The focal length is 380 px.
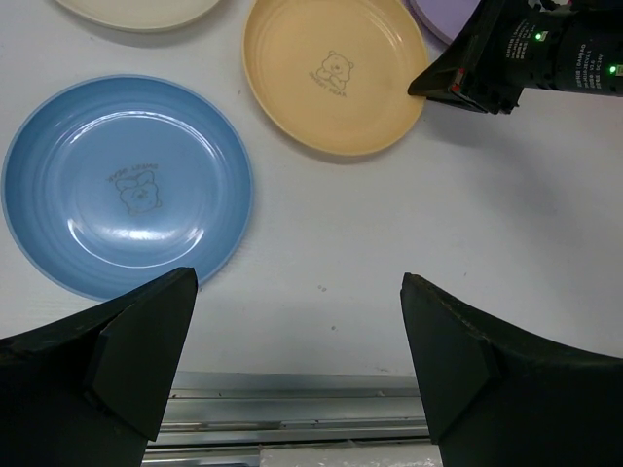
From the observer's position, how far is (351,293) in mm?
383

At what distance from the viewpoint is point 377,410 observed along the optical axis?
0.380 m

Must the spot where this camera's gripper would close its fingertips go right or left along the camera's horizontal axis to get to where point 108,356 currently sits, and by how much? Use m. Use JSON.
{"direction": "left", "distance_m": 0.041}

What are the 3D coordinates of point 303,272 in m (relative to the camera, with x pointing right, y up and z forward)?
(-0.008, -0.035, 0.373)

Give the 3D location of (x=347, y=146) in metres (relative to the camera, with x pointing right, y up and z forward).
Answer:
(0.036, 0.093, 0.393)

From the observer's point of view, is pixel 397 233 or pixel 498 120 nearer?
pixel 397 233

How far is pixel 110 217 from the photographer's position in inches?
13.00

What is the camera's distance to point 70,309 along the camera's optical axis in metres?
0.321

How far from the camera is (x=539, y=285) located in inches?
17.33

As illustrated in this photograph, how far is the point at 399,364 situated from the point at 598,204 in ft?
1.087

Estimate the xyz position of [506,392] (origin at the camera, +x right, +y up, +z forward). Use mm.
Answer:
(35, -28, 69)

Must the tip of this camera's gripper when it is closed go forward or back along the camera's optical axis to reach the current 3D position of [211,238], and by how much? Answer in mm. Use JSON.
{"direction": "forward", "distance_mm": 197}

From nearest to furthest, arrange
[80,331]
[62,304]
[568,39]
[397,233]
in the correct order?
[80,331]
[568,39]
[62,304]
[397,233]

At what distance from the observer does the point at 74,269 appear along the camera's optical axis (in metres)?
0.313

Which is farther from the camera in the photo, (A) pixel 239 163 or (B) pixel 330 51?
(B) pixel 330 51

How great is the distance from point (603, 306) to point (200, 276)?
47.2 cm

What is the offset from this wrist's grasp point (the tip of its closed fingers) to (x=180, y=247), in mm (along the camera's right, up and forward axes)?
(-111, 7, 193)

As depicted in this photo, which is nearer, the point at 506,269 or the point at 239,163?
the point at 239,163

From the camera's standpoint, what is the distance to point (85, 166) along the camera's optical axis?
1.078 feet

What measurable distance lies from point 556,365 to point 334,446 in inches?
13.85

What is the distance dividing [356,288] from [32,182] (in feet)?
0.988

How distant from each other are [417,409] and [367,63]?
14.55 inches

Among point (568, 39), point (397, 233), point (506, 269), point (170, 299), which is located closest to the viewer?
point (170, 299)

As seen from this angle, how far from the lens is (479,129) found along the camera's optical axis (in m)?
0.443

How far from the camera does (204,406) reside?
0.341 meters

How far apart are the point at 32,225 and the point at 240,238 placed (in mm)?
167

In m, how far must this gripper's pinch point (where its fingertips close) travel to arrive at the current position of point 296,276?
0.223
